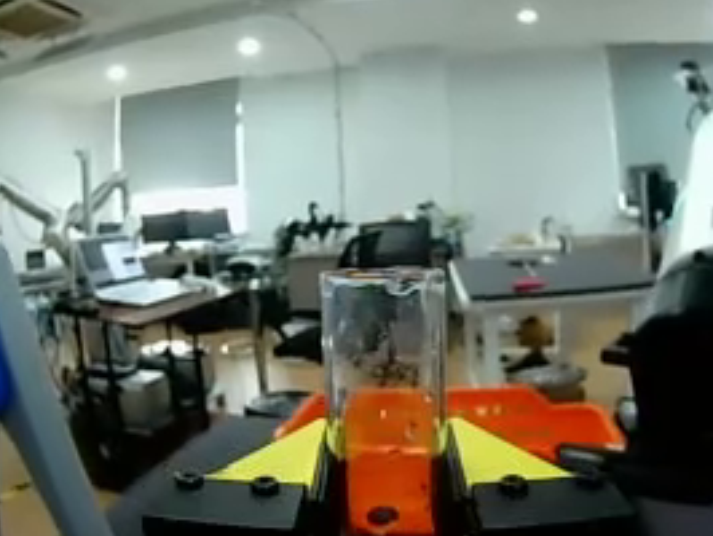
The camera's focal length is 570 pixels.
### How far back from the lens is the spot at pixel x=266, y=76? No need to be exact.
5.4 m

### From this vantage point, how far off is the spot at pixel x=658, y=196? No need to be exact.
4.6 m

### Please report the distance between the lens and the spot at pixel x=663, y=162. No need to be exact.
4.8 m

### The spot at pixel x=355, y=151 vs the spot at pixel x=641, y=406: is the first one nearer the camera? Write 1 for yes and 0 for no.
0

